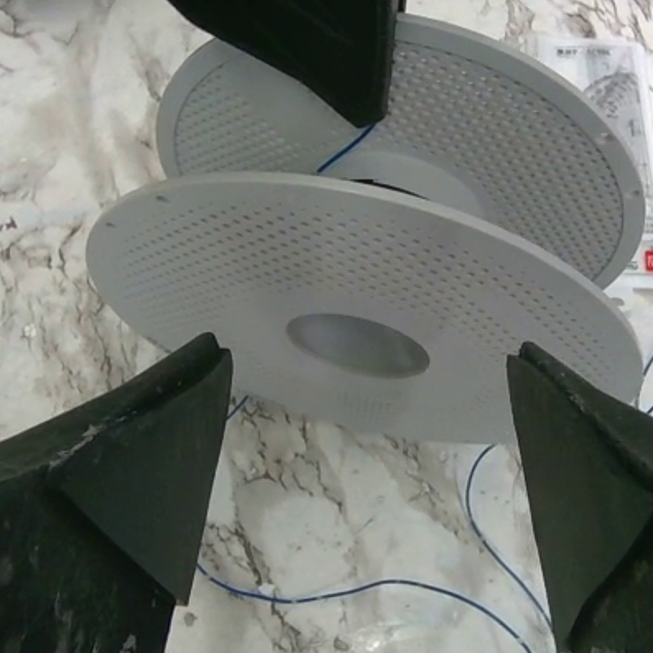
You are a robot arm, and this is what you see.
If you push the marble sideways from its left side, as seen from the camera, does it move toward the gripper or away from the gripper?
toward the gripper
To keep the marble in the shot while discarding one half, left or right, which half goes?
right
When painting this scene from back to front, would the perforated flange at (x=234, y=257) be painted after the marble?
yes
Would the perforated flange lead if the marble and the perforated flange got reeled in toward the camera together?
yes
